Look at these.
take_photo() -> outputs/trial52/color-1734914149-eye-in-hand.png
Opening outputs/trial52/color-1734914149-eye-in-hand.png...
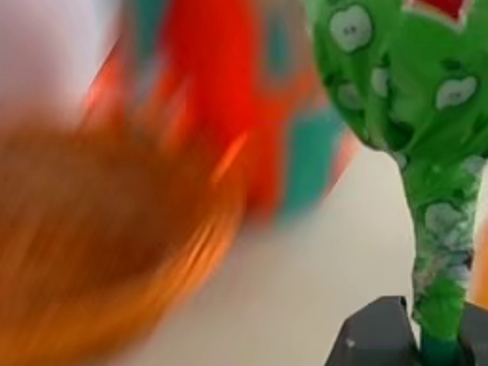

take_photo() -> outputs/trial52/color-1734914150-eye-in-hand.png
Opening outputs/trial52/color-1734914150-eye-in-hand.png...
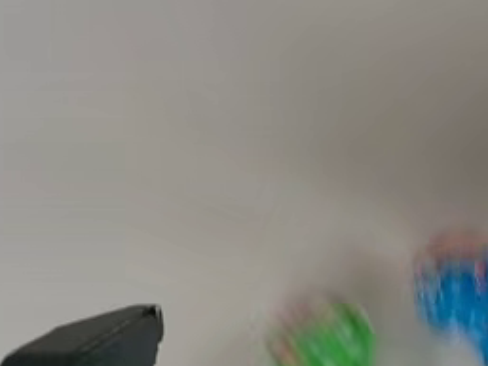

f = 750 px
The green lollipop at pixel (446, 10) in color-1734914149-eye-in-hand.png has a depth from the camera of 7.8cm.
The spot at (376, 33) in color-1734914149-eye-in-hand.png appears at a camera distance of 8.3cm.
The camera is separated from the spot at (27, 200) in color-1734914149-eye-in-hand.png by 53.1cm.
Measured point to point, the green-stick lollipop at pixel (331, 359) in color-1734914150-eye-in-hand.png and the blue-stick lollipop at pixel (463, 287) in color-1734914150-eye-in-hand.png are 3.9cm apart.
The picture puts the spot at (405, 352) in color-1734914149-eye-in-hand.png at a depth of 7.4cm.
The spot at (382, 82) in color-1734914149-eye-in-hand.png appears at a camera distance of 8.2cm.
